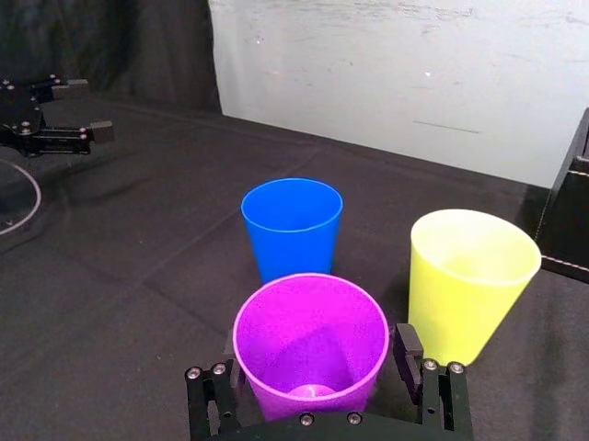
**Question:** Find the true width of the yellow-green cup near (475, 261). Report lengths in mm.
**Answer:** ~54 millimetres

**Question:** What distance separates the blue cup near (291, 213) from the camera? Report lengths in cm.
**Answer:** ~27 centimetres

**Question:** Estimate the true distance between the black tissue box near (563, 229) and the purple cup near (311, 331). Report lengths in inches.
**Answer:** ~8 inches

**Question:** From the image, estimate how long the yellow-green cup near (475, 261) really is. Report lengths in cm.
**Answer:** ~9 centimetres

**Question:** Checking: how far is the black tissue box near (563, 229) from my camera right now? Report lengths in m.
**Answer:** ~0.27 metres

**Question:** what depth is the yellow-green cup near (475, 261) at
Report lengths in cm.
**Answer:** ~22 centimetres

